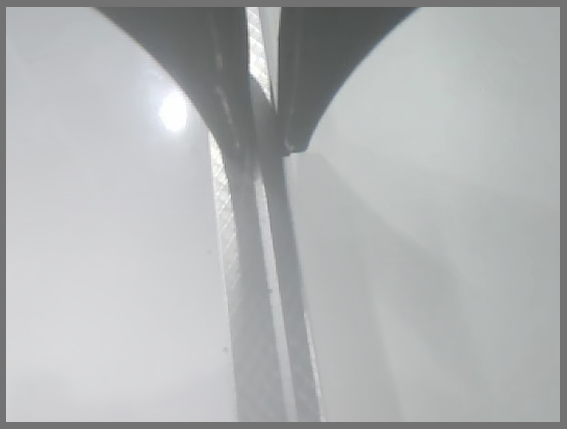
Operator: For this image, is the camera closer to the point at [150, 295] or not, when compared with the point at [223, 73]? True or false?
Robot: false
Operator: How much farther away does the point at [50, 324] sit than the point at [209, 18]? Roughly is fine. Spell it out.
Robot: four centimetres
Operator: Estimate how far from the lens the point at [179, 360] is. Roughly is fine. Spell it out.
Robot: eleven centimetres
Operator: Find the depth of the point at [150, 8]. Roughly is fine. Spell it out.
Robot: seven centimetres
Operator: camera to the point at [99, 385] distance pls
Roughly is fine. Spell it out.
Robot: ten centimetres
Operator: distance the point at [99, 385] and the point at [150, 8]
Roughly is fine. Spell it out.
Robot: seven centimetres
